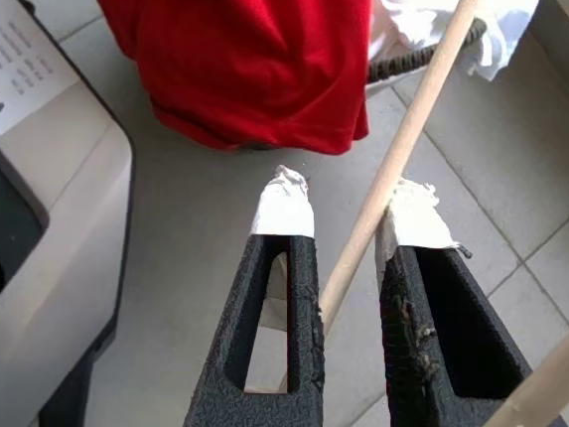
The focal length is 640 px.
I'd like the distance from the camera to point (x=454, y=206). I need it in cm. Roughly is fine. Approximately 87 centimetres.
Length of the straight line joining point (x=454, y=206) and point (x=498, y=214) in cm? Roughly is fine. Looks like 7 centimetres.
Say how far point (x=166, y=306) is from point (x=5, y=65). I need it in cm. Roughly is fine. Roughly 34 centimetres in a straight line.
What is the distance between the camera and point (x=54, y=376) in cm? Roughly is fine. Maybe 52 centimetres.
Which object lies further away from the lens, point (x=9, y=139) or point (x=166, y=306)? point (x=166, y=306)
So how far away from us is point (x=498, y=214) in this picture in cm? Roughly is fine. Estimated at 88 centimetres.
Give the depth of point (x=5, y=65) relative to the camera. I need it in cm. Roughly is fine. 53 centimetres.
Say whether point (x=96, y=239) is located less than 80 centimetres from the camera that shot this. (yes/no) yes
